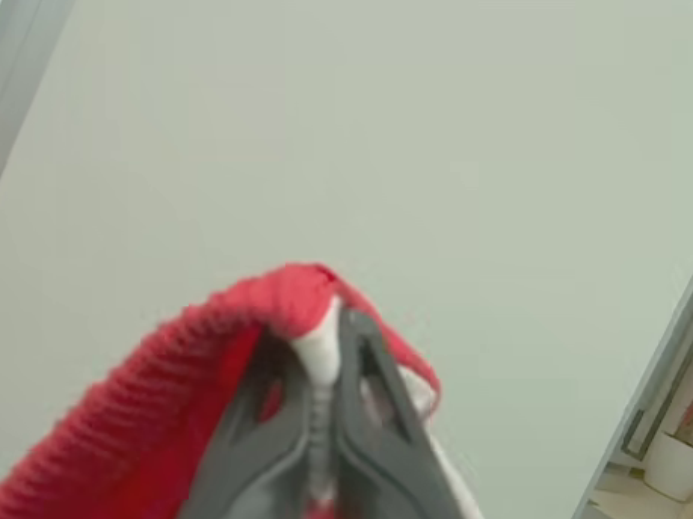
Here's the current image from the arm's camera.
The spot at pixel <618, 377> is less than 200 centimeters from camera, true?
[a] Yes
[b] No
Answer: [a] Yes
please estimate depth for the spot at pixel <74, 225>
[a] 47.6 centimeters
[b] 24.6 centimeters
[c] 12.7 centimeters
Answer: [a] 47.6 centimeters
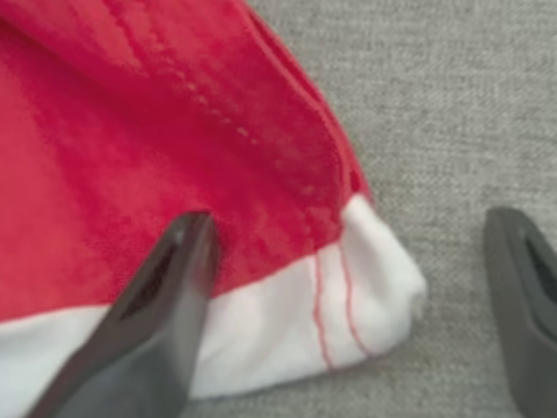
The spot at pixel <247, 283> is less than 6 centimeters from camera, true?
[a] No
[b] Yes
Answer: [a] No
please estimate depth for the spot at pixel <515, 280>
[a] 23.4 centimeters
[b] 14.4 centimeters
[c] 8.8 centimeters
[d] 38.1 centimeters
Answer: [c] 8.8 centimeters
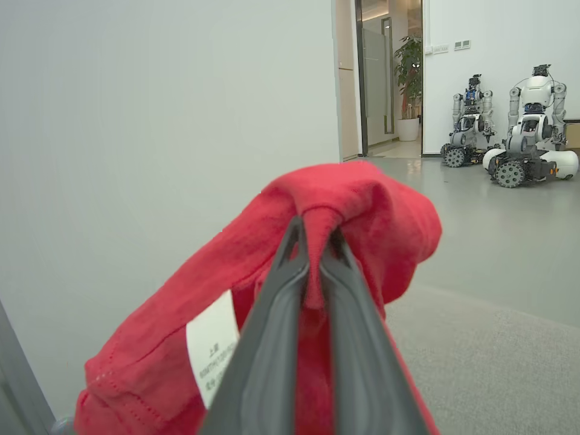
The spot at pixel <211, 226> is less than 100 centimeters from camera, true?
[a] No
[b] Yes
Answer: [b] Yes
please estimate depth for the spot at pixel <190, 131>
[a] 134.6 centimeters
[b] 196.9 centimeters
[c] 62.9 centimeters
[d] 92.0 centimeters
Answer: [c] 62.9 centimeters
